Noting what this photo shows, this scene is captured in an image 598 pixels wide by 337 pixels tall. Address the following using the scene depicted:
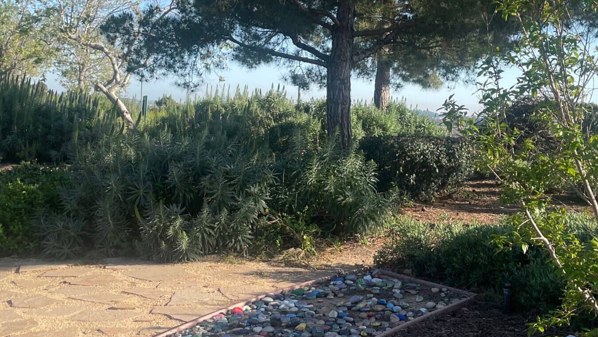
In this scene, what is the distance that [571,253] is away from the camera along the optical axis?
2669 millimetres

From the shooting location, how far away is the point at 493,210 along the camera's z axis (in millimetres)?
10088

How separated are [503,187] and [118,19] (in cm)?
944

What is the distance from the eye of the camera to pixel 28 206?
801 cm

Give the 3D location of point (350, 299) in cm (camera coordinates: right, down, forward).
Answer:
(46, 115, 561)

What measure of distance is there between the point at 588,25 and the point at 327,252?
484cm

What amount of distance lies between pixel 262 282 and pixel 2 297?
2278mm

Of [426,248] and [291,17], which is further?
[291,17]

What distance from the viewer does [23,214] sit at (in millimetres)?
7898

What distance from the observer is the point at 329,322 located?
5.08m

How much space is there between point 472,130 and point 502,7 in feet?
1.99

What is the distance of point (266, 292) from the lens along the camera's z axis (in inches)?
234

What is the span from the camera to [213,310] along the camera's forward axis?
216 inches

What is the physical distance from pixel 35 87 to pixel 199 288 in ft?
37.5

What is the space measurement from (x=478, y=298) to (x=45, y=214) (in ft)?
16.9

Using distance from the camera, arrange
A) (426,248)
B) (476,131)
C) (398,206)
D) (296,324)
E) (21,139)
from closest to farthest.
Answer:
(476,131) < (296,324) < (426,248) < (398,206) < (21,139)

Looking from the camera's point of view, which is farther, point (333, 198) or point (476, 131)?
point (333, 198)

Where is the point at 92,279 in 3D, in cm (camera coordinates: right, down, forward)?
(-200, 109, 661)

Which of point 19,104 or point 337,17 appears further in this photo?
point 19,104

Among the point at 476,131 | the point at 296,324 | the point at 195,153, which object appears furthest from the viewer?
the point at 195,153

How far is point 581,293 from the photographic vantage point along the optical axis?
2679 millimetres

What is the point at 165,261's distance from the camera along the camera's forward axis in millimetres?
7229

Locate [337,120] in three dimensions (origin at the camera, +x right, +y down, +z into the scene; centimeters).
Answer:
(63, -78, 1037)
